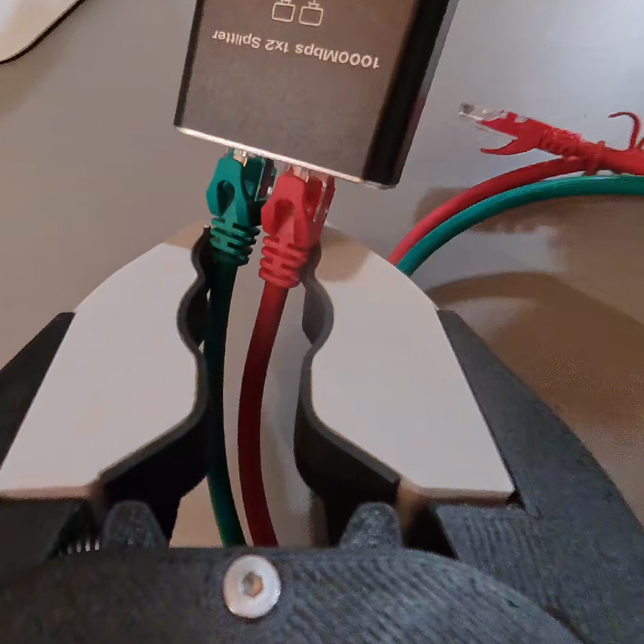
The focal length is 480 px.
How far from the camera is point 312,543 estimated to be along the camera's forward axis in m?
0.154

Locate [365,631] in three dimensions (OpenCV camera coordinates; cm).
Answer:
(0.3, 3.0, 5.2)

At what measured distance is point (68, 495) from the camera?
6.2 centimetres

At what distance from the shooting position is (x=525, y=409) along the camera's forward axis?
8.1 centimetres

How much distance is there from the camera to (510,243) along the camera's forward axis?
0.569 feet

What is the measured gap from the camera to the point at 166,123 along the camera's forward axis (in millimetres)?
219

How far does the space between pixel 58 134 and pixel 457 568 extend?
26.7cm

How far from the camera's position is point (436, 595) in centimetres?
5.5

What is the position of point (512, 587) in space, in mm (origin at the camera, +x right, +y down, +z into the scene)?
(20, 29, 61)

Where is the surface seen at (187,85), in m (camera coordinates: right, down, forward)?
(-0.031, -0.055, 0.100)

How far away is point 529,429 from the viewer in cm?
7.8

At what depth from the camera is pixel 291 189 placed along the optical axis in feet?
0.327

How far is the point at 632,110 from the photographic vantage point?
0.596 ft
